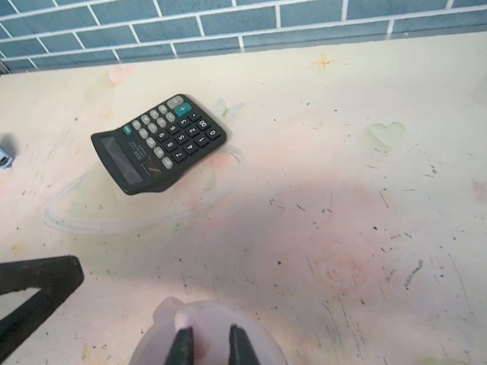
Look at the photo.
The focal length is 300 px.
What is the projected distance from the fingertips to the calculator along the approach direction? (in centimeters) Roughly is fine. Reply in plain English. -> Roughly 29 centimeters ahead of the tips.
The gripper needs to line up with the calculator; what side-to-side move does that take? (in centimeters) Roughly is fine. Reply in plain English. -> It's 7 centimeters left.
